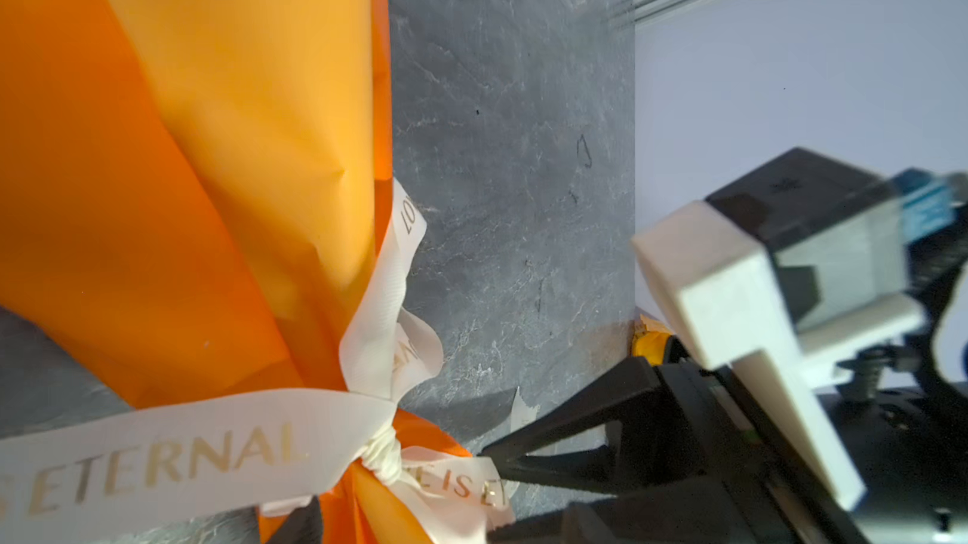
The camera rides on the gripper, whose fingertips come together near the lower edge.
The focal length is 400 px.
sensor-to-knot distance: 14 cm
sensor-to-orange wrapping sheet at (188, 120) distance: 10 cm
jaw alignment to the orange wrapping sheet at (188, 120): left 6 cm, then up 8 cm
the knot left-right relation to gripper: left
